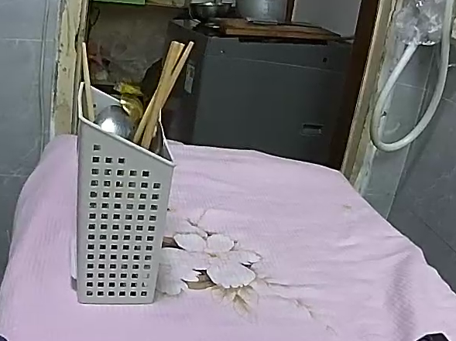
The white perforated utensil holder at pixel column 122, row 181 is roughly 7 centimetres across.
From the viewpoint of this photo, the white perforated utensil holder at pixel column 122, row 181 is 36 centimetres away.
